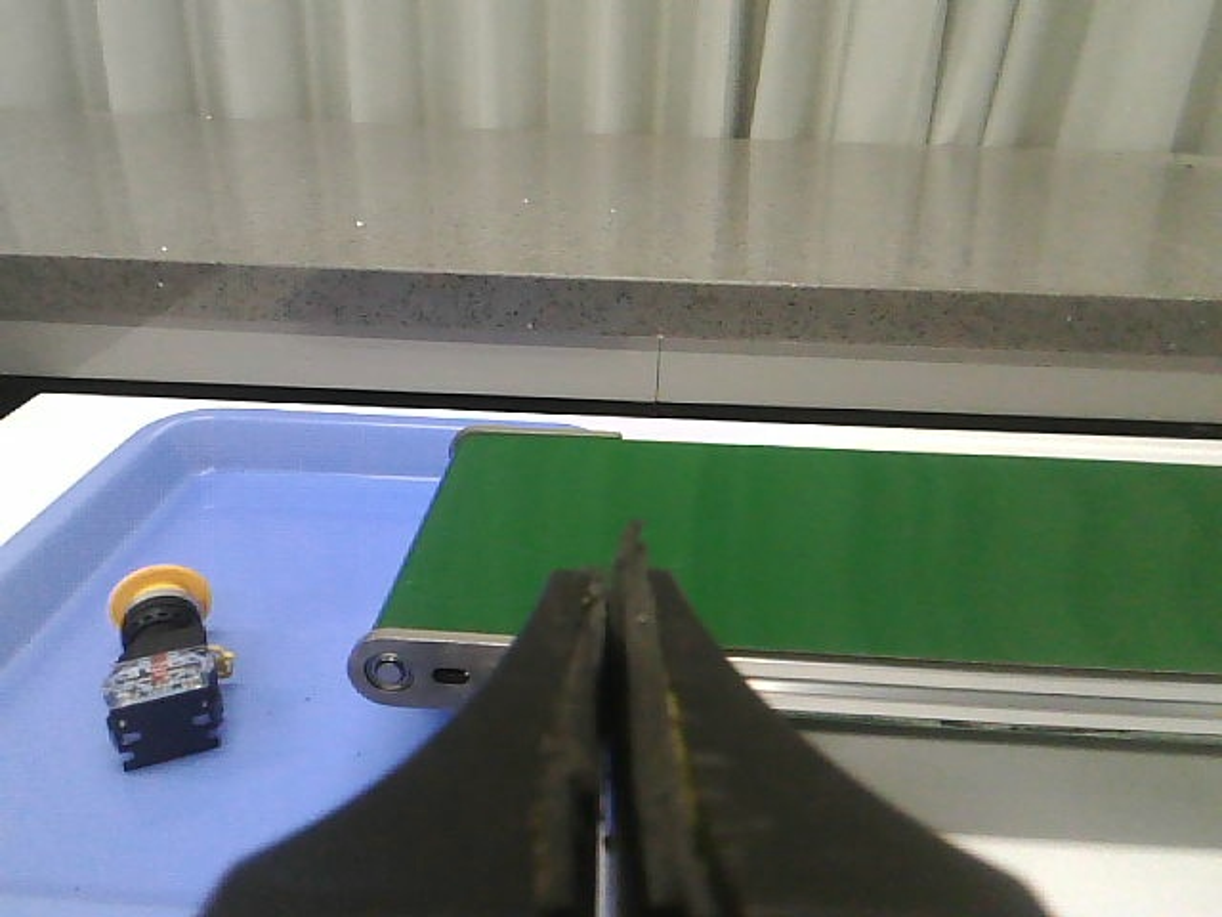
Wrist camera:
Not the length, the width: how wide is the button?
1.8 in
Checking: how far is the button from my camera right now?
13.8 in
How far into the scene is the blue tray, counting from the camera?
20.2 in
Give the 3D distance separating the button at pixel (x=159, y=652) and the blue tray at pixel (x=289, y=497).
6.6 in
